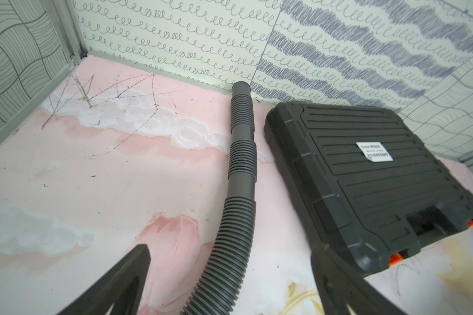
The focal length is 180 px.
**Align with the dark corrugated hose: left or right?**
left

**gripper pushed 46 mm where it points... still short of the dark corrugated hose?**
no

